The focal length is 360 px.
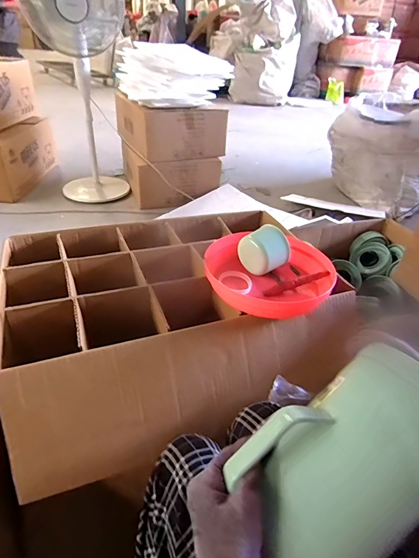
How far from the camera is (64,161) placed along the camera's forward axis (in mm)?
2602

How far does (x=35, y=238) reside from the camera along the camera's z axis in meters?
0.76

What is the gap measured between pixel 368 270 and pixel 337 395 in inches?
41.98

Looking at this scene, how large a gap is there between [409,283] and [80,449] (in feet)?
3.04

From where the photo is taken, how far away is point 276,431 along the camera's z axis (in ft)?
1.09

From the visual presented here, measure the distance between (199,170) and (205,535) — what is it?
2048 mm

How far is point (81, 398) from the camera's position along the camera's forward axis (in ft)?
1.63

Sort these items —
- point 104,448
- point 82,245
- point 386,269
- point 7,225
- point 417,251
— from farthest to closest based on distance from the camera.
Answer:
point 7,225 > point 386,269 > point 417,251 > point 82,245 > point 104,448

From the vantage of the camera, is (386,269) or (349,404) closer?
(349,404)

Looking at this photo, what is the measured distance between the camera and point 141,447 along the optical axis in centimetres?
52.8

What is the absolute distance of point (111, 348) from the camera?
515 mm

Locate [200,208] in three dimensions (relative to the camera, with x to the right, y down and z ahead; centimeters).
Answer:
(-4.9, -40.1, 203.7)

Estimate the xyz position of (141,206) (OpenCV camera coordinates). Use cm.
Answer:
(-40.0, -43.0, 212.9)

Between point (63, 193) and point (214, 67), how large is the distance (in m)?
1.14

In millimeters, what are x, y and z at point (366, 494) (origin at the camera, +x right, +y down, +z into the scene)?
(138, 190, 318)

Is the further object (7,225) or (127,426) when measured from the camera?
(7,225)

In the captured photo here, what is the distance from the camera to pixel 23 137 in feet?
7.02

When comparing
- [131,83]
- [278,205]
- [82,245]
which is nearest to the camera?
[82,245]

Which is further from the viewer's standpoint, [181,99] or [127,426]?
[181,99]

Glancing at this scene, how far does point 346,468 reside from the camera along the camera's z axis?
324 millimetres

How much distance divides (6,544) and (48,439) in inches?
7.99

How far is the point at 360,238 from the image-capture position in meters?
1.38

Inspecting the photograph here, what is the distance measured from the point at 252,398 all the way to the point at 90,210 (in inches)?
64.00
